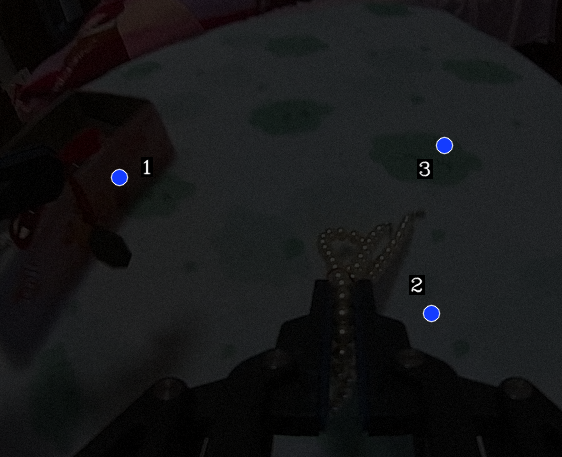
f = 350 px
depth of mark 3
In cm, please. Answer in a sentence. I'd estimate 20.2 centimetres.
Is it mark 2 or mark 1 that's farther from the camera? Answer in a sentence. Mark 1 is further away.
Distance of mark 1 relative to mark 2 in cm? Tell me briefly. Close to 21.1 centimetres.
